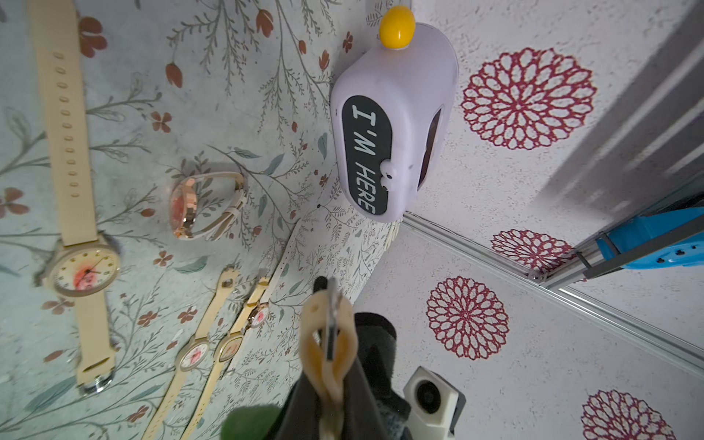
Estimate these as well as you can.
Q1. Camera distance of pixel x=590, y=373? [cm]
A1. Roughly 59.1 cm.

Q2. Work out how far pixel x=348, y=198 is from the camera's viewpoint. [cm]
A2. It's 36.8 cm away.

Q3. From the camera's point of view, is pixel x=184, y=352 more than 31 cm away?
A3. No.

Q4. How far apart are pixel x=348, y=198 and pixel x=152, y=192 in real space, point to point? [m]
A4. About 0.250 m.

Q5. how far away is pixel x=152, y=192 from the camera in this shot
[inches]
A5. 6.3 in or so.

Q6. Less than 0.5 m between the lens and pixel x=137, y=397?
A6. Yes.

